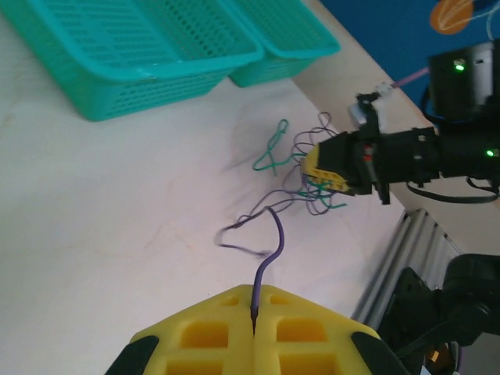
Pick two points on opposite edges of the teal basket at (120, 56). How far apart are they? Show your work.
Physical span ≈ 24.8 cm
Edge pixels: (41, 60), (259, 60)
Apparent span = 259 − 41 = 218 px
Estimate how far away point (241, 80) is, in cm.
51.8
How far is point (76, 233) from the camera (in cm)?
26.9
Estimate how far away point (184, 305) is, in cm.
28.6
